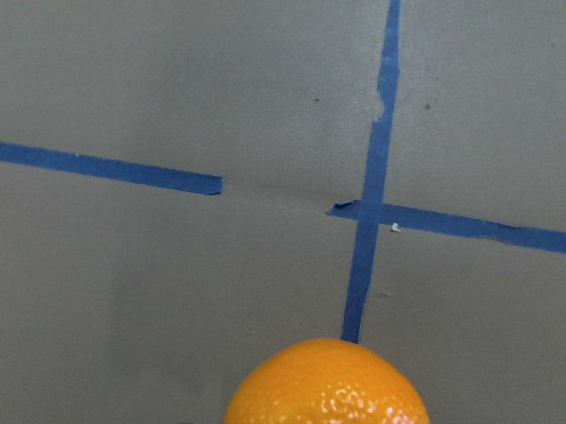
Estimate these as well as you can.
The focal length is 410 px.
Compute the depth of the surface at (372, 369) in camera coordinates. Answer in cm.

Approx. 15 centimetres.

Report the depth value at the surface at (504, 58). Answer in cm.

Approx. 21 centimetres.

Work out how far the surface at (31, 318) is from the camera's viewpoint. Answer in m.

Approx. 0.19 metres.

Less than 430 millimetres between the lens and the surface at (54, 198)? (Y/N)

Y.

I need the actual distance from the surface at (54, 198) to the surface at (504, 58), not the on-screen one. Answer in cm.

Approx. 23 centimetres.

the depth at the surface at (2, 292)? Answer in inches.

Approx. 8 inches.

